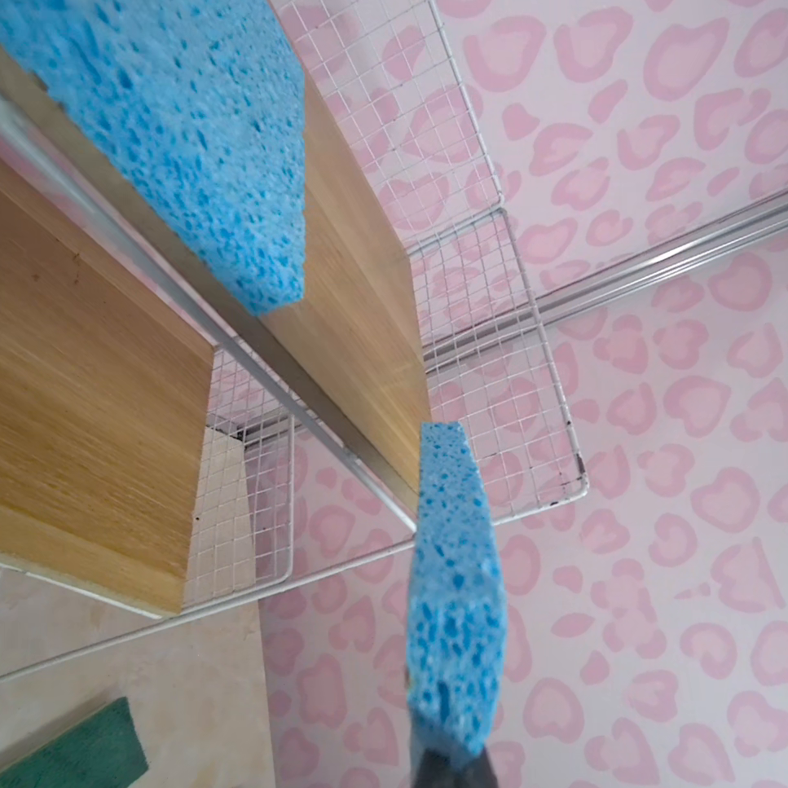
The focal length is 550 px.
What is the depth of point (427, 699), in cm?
8.2
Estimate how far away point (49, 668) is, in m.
0.474
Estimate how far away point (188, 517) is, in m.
0.327
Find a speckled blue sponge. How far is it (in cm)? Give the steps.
Position in the image: (457, 607)
Opposite edges: (408, 594), (505, 596)
Apparent span = sqrt((505 - 408)^2 + (596 - 594)^2) = 97 px
Real span ≈ 1.5 cm
Depth = focal length * real span / apparent span = 550 * 1.5 / 97 = 8.5 cm
